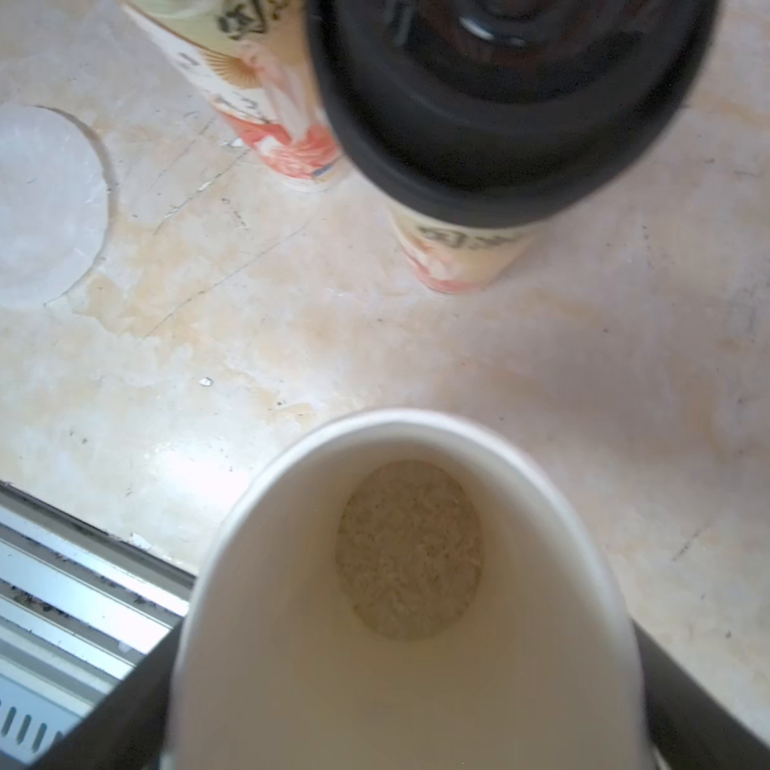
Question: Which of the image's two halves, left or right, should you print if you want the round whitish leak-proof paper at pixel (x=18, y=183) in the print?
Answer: left

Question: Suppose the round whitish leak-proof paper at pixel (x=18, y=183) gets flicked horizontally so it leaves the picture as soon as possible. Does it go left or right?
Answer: left

